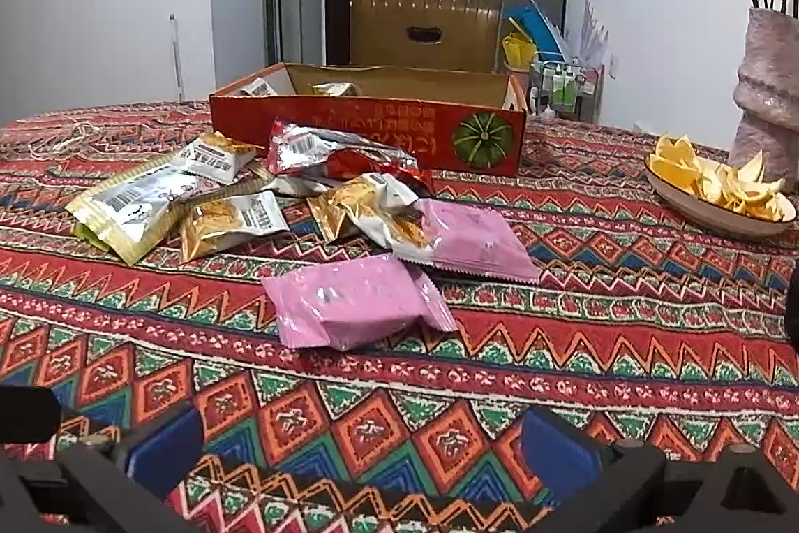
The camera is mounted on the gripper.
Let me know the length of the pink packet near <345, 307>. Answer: approx. 9.0 cm
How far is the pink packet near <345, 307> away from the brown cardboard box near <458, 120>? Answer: approx. 27.1 cm
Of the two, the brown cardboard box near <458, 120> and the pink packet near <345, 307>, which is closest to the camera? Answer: the pink packet
